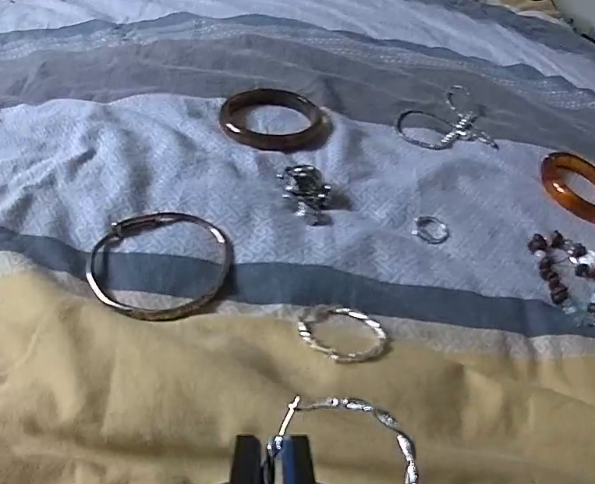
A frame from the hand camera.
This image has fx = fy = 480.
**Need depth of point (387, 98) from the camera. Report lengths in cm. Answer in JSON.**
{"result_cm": 40.0}

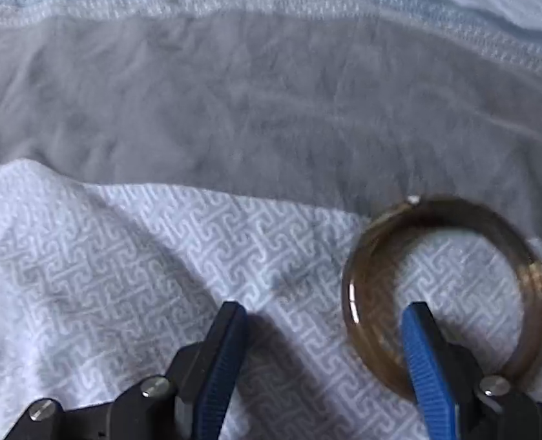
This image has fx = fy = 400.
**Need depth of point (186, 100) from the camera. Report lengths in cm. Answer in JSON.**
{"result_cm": 17.4}

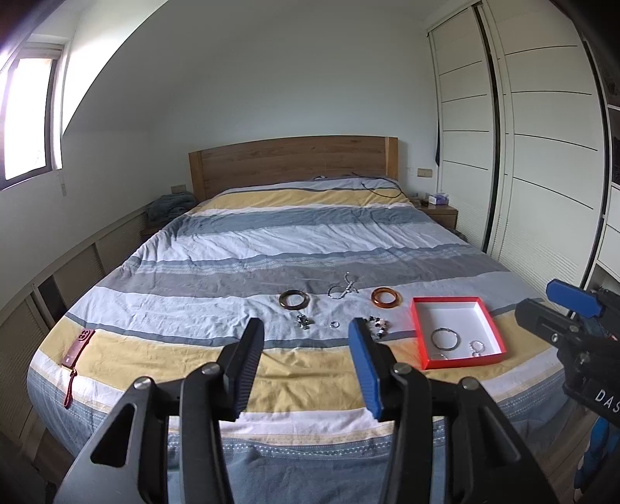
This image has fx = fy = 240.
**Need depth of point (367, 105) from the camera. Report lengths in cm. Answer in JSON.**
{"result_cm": 170.4}

